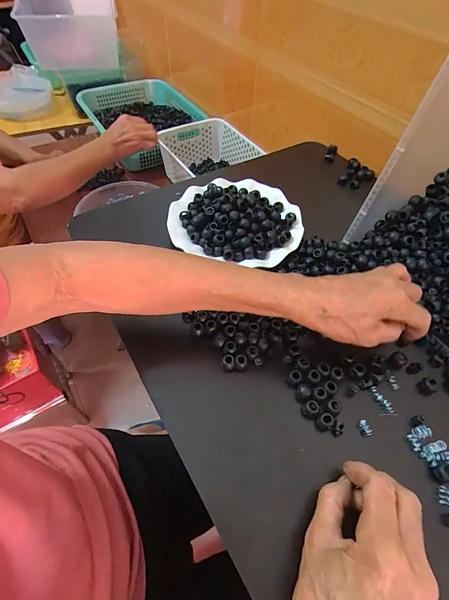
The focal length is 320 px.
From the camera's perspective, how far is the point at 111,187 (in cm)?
84.8

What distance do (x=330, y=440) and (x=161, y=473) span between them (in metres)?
0.270

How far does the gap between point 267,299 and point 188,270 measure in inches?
2.94

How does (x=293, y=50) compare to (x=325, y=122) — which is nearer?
(x=293, y=50)

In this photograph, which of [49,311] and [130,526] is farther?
[130,526]

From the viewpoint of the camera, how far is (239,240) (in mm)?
402

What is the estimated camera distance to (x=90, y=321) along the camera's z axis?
4.278 feet

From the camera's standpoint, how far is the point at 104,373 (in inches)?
46.15

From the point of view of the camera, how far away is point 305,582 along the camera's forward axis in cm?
20.4

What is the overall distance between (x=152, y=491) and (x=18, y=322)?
0.326 meters

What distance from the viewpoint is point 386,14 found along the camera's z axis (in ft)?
1.752

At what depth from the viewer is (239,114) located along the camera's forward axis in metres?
0.909

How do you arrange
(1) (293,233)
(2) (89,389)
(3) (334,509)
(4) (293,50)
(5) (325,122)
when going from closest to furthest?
(3) (334,509) < (1) (293,233) < (4) (293,50) < (5) (325,122) < (2) (89,389)

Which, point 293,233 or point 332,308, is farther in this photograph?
point 293,233

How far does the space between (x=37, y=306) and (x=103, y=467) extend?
0.243 metres

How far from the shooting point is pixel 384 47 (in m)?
0.458

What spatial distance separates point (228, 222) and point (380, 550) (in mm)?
343

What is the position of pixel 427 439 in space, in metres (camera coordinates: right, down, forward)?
(0.185, 0.127, 0.289)

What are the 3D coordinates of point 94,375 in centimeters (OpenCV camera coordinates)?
(-47.5, 27.8, 116.0)

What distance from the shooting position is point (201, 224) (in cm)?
42.0

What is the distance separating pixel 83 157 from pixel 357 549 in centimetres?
72.3

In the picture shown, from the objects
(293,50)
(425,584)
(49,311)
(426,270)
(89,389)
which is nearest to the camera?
(425,584)

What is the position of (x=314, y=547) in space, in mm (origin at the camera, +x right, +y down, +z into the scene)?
(62, 169, 217)
